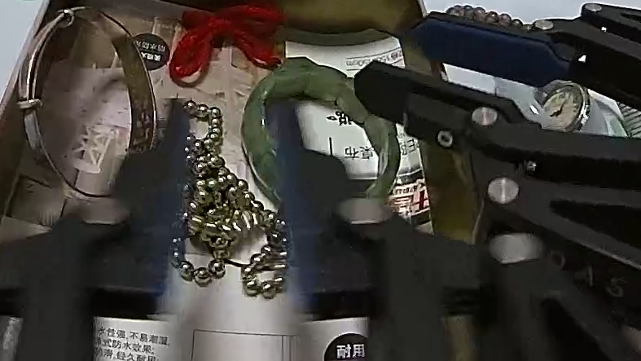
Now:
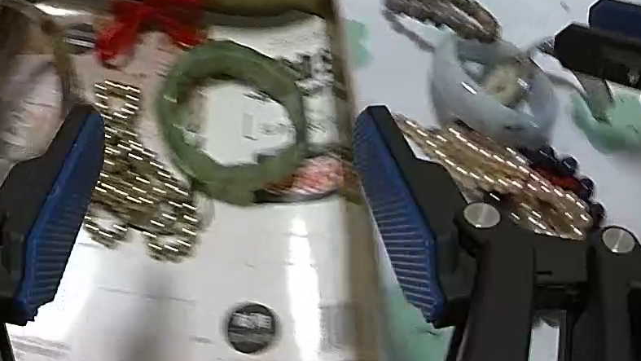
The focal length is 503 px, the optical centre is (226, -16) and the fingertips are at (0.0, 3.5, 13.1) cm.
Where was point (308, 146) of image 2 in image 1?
[399, 172]
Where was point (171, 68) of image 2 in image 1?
[253, 88]
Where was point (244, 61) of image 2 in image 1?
[328, 82]
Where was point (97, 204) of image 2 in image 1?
[186, 238]
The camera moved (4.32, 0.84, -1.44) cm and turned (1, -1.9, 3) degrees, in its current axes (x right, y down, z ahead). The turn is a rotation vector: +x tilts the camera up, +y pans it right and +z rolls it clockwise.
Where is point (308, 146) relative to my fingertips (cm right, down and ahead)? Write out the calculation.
Match in image 1: (399, 172)
Lens distortion: too large to triangulate
Depth by eye ≈ 18.6 cm
Right of the camera ≈ 3.2 cm
Down from the camera ≈ 6.3 cm
From the fingertips = (right, down, depth) - fingertips = (3.2, 6.3, 18.6) - (0.0, 3.5, 13.1) = (3.2, 2.8, 5.5) cm
Between the fingers? no
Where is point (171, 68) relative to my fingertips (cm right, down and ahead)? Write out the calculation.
Match in image 1: (253, 88)
Lens distortion: small
Without the rotation = (253, 88) rotated by (-1, 1.9, -3) degrees = (276, 95)
Parallax in x = 276 - 171 = 105 px
Pixels from centre = 276 - 226 = 50 px
Depth = (focal length × move right - pixels from centre × move ahead) / parallax = (503 × 4.32 - 50 × (-1.44)) / 105 = (2172.96 - (-72)) / 105 = 2244.96 / 105 = 21.4 cm
Right of the camera = (x - centre x) × depth / focal length = (171 - 226) × 21.4 / 503 = -2.3 cm
Down from the camera = (y - centre y) × depth / focal length = (68 - (-16)) × 21.4 / 503 = 3.6 cm
From the fingertips = (right, down, depth) - fingertips = (-2.3, 3.6, 21.4) - (0.0, 3.5, 13.1) = (-2.3, 0.1, 8.3) cm
Between the fingers? no
